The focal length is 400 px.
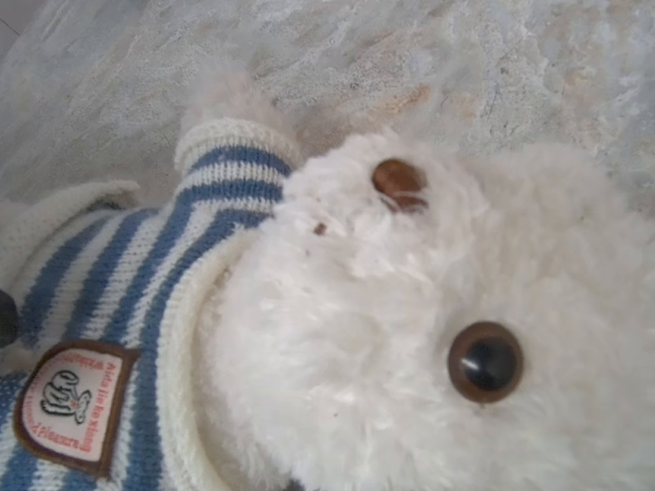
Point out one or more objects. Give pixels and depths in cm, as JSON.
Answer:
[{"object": "blue-and-white striped shirt", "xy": [101, 487], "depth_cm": 10.8}]

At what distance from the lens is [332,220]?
8.9cm

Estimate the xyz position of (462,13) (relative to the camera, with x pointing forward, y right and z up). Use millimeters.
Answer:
(253, 81, 125)

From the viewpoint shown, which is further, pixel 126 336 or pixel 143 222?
pixel 143 222

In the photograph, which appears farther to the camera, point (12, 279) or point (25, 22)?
point (25, 22)

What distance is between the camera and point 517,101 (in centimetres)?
20.8

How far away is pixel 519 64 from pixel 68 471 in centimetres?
24.9

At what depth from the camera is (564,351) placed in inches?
2.95

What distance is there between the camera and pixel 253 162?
0.163 metres

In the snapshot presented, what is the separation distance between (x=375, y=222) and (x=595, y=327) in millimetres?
51

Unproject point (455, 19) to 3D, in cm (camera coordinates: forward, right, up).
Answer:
(25.3, 7.7, 12.2)

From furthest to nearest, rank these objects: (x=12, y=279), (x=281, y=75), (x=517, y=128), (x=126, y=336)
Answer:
(x=281, y=75), (x=517, y=128), (x=12, y=279), (x=126, y=336)

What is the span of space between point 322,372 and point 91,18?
0.539 metres

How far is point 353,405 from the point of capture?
8.2cm

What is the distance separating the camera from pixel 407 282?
79mm

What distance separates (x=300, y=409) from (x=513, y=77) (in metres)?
0.201

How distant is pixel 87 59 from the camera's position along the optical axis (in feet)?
1.523

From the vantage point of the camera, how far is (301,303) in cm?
8.9
